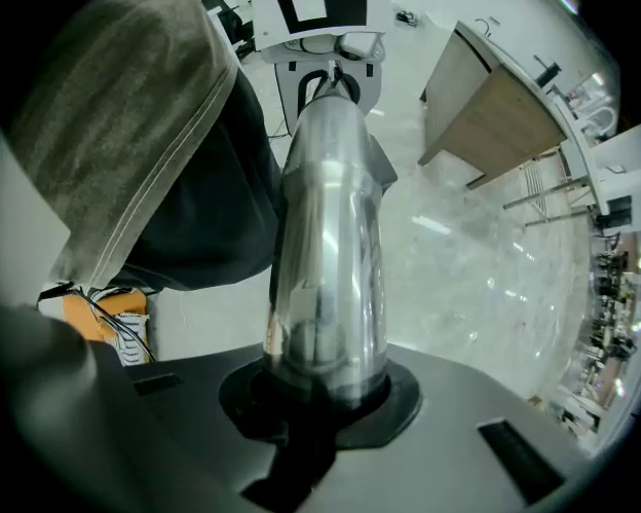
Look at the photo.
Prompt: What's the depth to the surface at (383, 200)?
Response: 81.7 centimeters

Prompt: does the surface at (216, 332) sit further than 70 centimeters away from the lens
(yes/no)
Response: yes

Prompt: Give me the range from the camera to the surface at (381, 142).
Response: 82.6 centimeters

